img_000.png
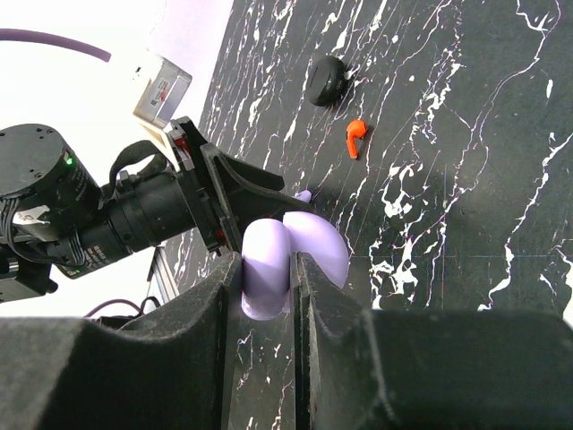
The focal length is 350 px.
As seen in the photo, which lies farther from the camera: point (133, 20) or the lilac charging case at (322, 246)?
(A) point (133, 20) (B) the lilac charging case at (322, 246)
A
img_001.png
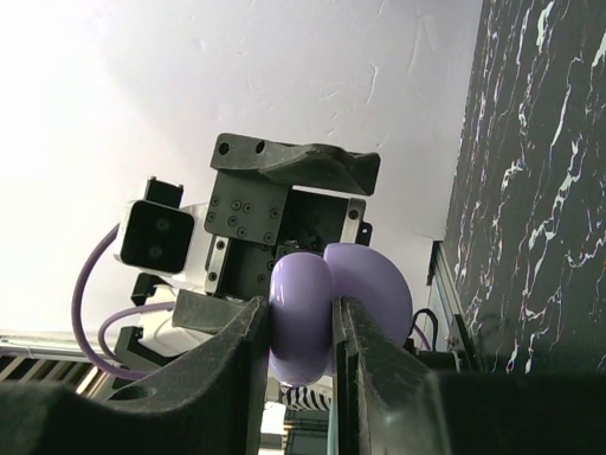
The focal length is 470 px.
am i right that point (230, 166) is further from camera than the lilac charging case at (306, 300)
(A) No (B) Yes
B
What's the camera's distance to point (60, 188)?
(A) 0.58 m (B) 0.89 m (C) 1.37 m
B
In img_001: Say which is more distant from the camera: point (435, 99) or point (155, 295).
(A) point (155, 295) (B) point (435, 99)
B
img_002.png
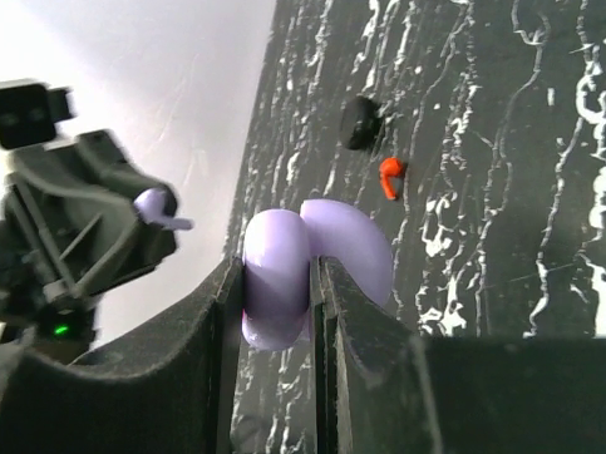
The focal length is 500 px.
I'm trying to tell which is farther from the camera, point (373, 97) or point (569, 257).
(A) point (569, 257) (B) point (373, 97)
B
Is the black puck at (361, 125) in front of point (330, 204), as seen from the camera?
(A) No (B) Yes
A
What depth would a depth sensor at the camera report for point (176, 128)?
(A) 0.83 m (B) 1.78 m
A
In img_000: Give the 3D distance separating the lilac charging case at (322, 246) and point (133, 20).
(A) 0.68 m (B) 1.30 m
A
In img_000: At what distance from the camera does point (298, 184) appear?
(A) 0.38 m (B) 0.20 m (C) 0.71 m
A
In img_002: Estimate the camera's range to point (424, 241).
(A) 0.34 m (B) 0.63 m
A
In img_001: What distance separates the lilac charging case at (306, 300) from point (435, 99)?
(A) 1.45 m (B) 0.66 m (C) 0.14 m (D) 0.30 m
B
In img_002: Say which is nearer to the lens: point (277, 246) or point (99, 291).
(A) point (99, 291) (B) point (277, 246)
B
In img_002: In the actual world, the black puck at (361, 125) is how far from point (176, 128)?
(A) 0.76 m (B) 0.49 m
B
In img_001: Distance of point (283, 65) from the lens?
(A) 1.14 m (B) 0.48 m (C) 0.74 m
C
